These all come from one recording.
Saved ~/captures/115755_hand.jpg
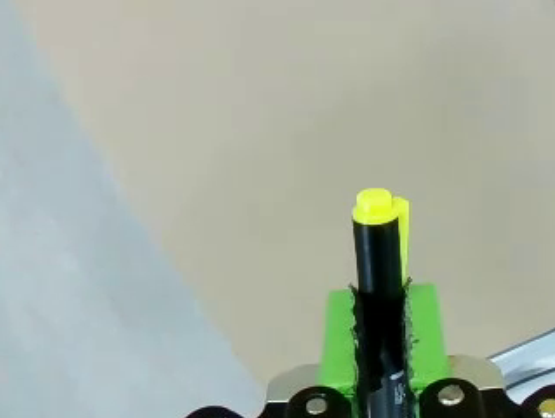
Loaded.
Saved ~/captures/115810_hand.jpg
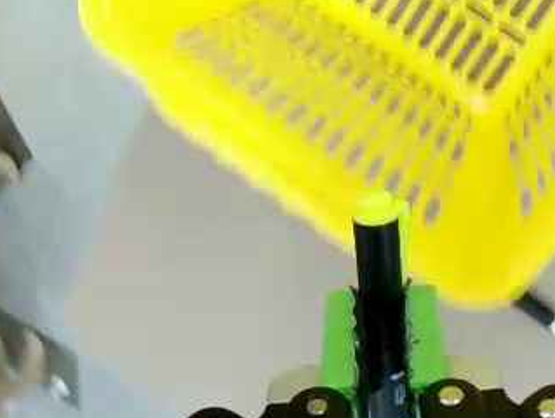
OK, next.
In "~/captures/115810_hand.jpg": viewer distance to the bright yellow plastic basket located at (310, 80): 348 mm
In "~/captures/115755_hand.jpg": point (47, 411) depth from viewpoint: 1998 mm
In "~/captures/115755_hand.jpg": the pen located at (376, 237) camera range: 136 mm
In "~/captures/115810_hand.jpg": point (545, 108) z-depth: 329 mm
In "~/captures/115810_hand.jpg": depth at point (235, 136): 298 mm
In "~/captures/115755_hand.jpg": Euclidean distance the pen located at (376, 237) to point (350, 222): 331 mm
